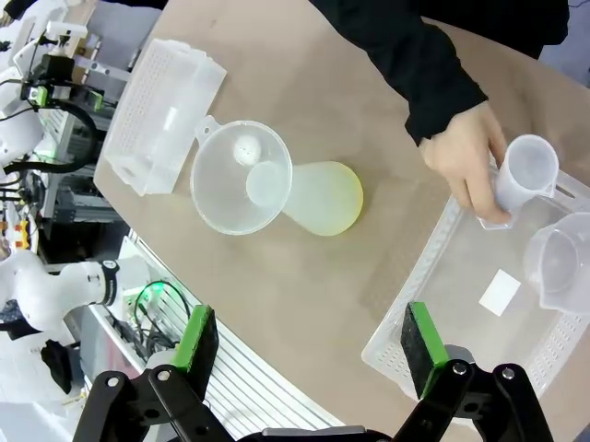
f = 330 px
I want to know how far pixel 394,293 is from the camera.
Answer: Maybe 42.5 centimeters.
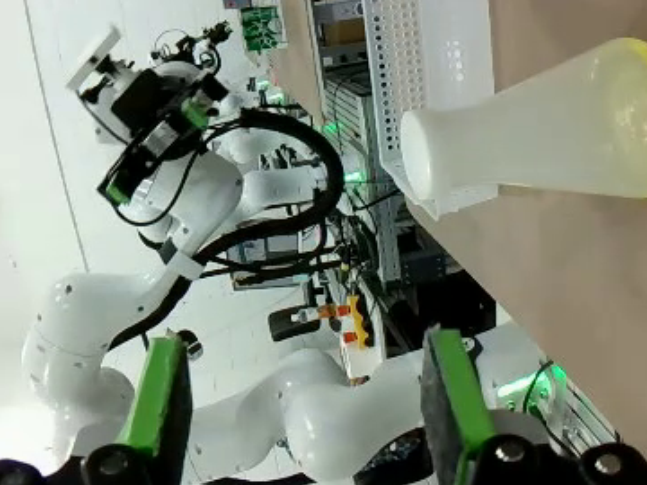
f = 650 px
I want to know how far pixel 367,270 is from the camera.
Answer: Maybe 222.0 centimeters.
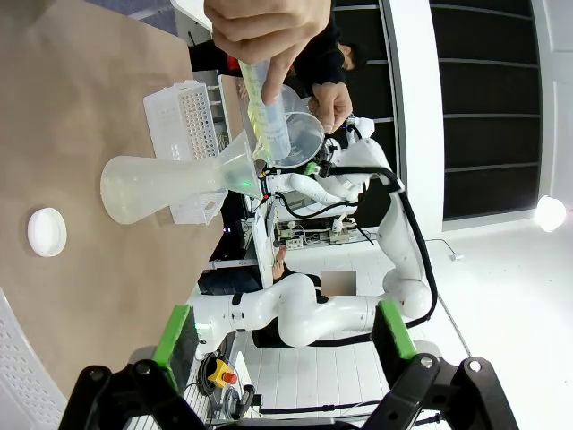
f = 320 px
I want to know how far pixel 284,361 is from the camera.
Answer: Maybe 325.9 centimeters.
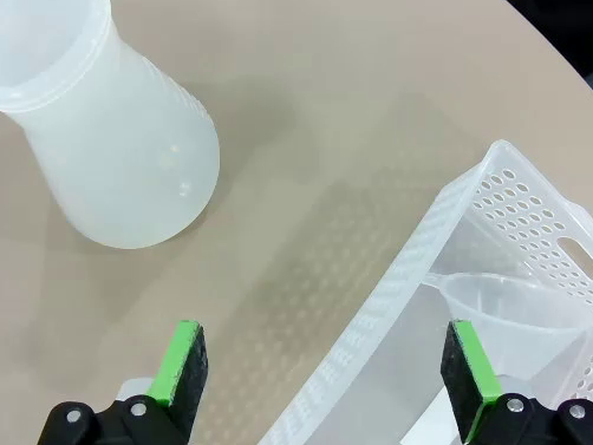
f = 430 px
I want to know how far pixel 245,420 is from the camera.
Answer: Maybe 25.1 centimeters.
